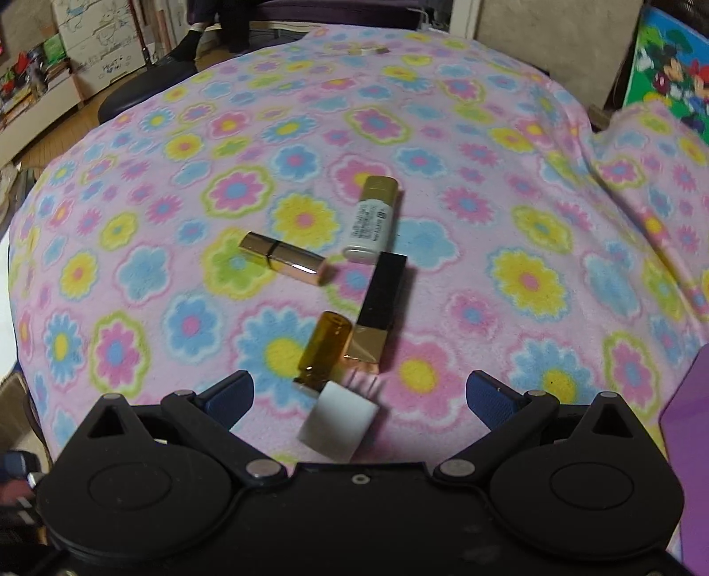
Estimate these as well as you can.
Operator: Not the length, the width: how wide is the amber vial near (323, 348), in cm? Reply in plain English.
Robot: The amber vial near (323, 348) is approximately 2.1 centimetres in width.
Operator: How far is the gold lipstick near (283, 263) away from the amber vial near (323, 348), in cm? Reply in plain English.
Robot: The actual distance between the gold lipstick near (283, 263) and the amber vial near (323, 348) is close to 7.2 centimetres.
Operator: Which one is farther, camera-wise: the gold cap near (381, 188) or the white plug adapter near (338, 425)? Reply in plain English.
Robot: Of the gold cap near (381, 188) and the white plug adapter near (338, 425), the one sitting further away is the gold cap.
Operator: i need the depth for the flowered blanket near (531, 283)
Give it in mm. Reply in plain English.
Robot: Looking through the camera, the flowered blanket near (531, 283) is about 224 millimetres away.
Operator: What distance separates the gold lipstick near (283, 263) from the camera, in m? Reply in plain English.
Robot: The z-distance from the camera to the gold lipstick near (283, 263) is 0.226 metres.
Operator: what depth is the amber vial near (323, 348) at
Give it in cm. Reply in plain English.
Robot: The estimated depth of the amber vial near (323, 348) from the camera is 19.1 centimetres.
